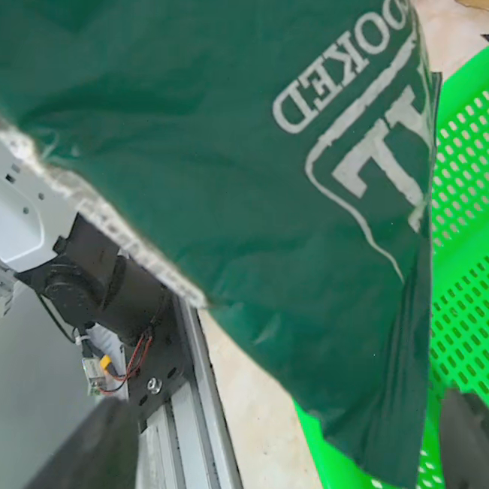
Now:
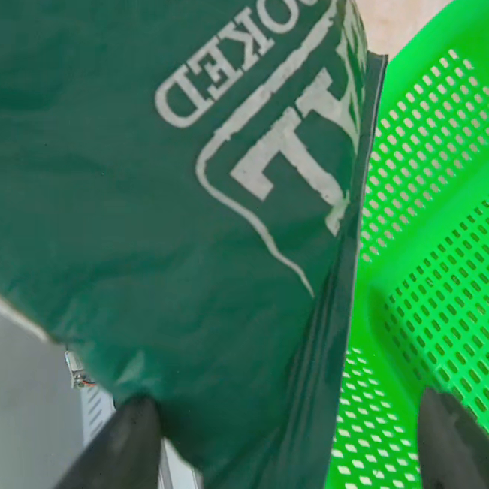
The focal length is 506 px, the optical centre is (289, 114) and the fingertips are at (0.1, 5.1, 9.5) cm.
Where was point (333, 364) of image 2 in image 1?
[419, 343]
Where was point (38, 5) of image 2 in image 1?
[189, 28]
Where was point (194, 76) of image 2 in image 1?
[304, 90]
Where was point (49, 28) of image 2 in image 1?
[197, 47]
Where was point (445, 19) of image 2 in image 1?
[481, 61]
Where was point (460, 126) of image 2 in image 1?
out of view
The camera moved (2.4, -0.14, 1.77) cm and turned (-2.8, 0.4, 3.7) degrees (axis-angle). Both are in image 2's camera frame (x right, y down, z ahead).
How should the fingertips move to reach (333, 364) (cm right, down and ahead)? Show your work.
In image 1: (419, 343)
Lens distortion: small
Corrected for the turn = (419, 343) rotated by (2.8, -0.4, -3.7) degrees = (426, 305)
Disparity in x = 426 − 333 = 93 px
Pixels from centre = 426 − 289 = 137 px
Depth = (focal length × move right − pixels from centre × move ahead) ÷ disparity = (506 × 2.4 − 137 × 1.77) ÷ 93 = (1214.4 − 242.49) ÷ 93 = 971.91 ÷ 93 = 10.5 cm
Right of the camera ≈ 0.9 cm
Down from the camera ≈ 4.8 cm
Offset = (right, down, depth) − fingertips = (0.9, 4.8, 10.5) − (0.1, 5.1, 9.5) = (0.8, -0.3, 1.0) cm
Between the fingers? maybe
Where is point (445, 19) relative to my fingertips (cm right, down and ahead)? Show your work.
In image 1: (481, 61)
Lens distortion: small
Corrected for the turn = (481, 61) rotated by (2.8, -0.4, -3.7) degrees = (474, 24)
Disparity in x = 474 − 445 = 29 px
Pixels from centre = 474 − 289 = 185 px
Depth = (focal length × move right − pixels from centre × move ahead) ÷ disparity = (506 × 2.4 − 185 × 1.77) ÷ 29 = (1214.4 − 327.45) ÷ 29 = 886.95 ÷ 29 = 30.6 cm
Right of the camera ≈ 9.5 cm
Down from the camera ≈ -5.4 cm
Offset = (right, down, depth) − fingertips = (9.5, -5.4, 30.6) − (0.1, 5.1, 9.5) = (9.4, -10.5, 21.1) cm
Between the fingers? no
